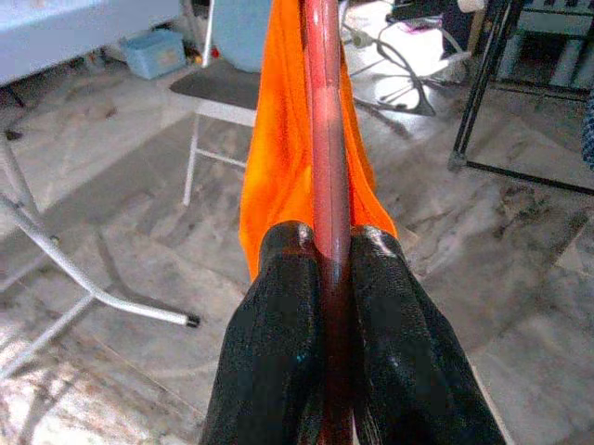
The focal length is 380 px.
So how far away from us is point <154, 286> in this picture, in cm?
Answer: About 100.3 cm.
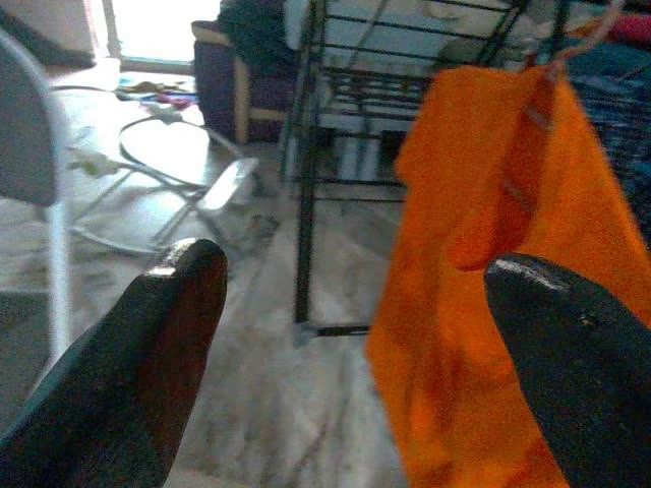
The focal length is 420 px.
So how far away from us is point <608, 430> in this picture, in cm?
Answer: About 6.4 cm.
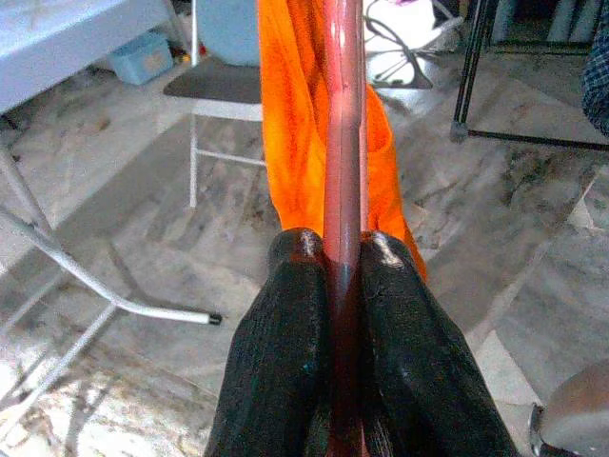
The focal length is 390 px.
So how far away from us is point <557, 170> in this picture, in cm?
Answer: About 120.6 cm.
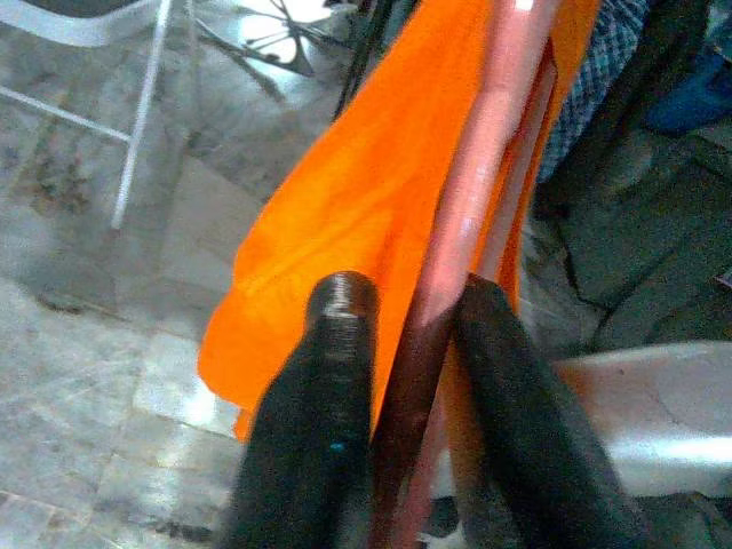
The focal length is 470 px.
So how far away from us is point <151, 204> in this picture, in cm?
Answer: About 101.9 cm.
